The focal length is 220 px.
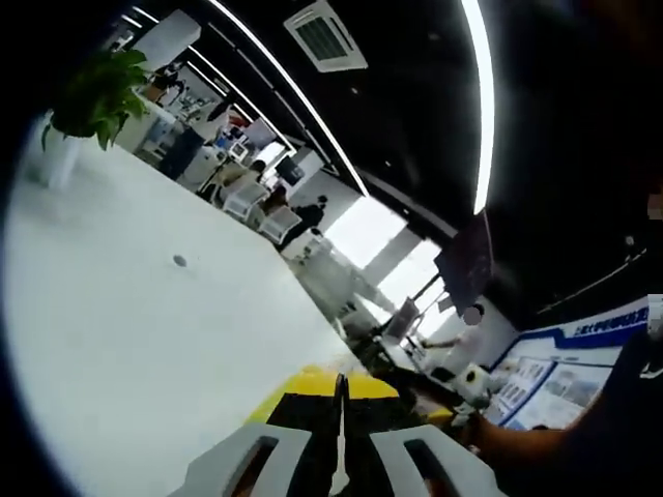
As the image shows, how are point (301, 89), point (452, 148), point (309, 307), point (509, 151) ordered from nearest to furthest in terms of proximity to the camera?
point (309, 307) → point (509, 151) → point (452, 148) → point (301, 89)

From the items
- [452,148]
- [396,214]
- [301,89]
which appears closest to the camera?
[452,148]

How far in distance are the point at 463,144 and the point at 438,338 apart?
3.486 m

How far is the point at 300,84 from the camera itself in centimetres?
287.9

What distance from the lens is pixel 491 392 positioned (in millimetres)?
282

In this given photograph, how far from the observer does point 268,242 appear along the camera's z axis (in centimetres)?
123.8

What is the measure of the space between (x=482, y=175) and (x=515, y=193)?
72.0 cm

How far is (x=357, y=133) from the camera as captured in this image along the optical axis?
3.618 m

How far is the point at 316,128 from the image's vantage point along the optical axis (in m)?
4.507

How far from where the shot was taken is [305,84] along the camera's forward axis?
2.942 metres

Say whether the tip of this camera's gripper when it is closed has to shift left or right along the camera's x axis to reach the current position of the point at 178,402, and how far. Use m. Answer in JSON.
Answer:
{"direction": "left", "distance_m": 0.219}

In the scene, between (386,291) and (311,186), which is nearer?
(386,291)

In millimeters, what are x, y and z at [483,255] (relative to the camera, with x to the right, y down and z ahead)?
(720, -80, 960)

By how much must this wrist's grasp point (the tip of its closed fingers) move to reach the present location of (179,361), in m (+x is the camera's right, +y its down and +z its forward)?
(-0.250, 0.091, 0.124)

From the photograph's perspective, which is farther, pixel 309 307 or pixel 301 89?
pixel 301 89

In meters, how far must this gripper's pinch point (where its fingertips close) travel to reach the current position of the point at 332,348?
0.690

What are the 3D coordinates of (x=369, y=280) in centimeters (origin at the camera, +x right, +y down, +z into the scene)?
(61.1, 21.8, 507.4)

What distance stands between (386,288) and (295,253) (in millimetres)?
2149

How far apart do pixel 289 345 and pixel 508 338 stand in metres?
4.644

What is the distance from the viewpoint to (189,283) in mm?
407

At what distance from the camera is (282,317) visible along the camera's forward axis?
667mm

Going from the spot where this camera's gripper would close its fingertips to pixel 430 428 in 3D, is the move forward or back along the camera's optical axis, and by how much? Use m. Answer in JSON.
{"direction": "back", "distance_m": 0.071}

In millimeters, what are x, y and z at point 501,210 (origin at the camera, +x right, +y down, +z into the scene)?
(2152, -814, 2317)

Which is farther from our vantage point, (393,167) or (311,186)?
(311,186)

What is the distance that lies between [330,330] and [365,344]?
0.237 metres

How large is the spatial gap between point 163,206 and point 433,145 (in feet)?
10.290

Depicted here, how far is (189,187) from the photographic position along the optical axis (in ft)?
7.518
